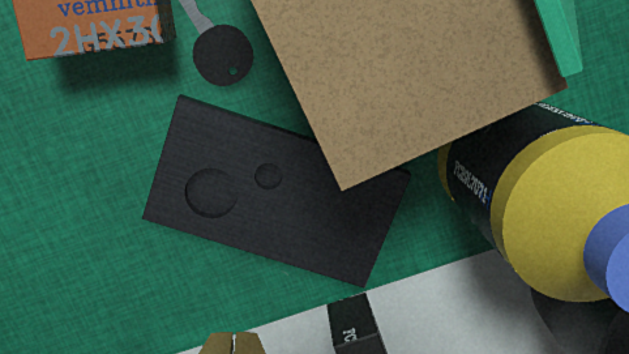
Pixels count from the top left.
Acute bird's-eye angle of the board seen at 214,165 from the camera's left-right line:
20°
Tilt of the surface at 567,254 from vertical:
35°
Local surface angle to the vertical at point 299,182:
90°
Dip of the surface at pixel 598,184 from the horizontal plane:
55°
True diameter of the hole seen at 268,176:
1.3 cm
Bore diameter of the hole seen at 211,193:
2.5 cm
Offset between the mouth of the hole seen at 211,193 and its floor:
0.6 cm
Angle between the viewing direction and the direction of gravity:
17°
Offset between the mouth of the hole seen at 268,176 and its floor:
0.6 cm
